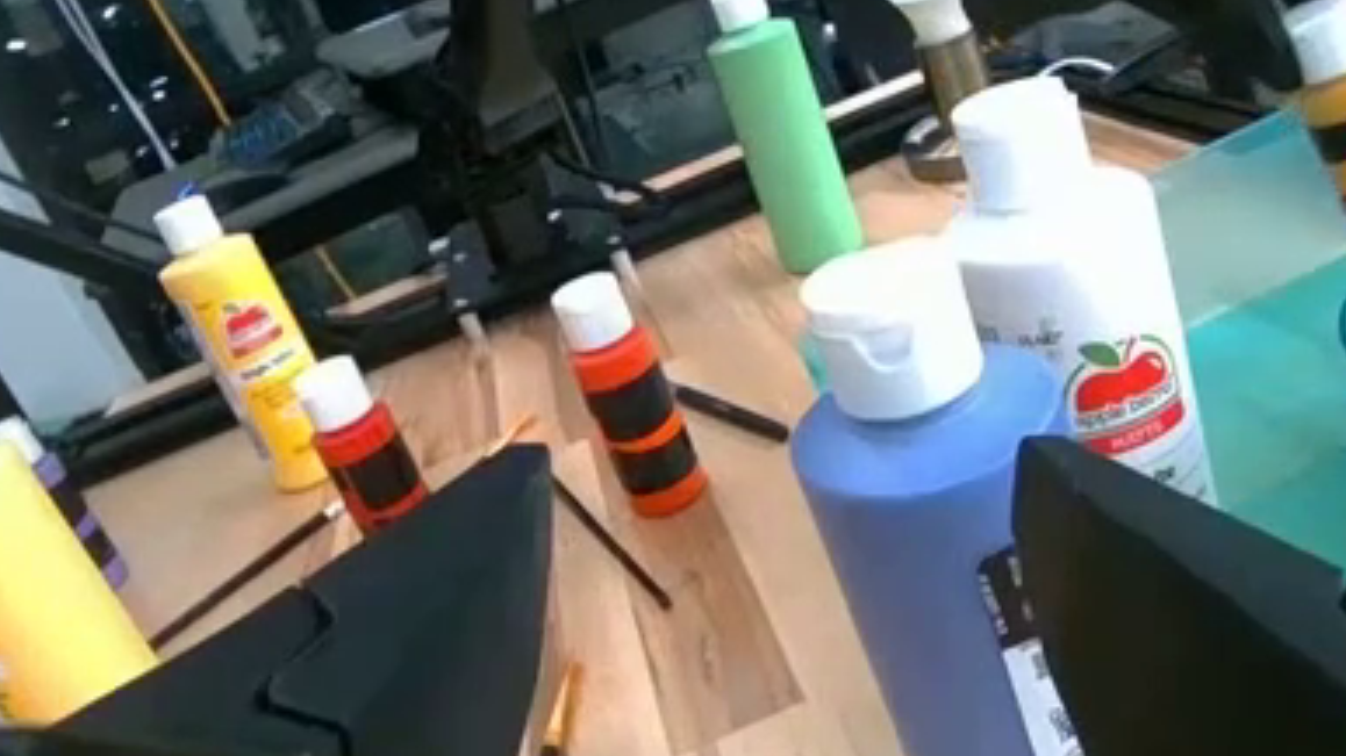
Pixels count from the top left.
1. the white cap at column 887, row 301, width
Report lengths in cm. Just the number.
2.6
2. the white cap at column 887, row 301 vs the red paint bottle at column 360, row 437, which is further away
red paint bottle
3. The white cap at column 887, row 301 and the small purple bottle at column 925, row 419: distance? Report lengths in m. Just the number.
0.022
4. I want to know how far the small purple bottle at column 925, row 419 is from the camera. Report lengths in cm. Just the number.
19.3
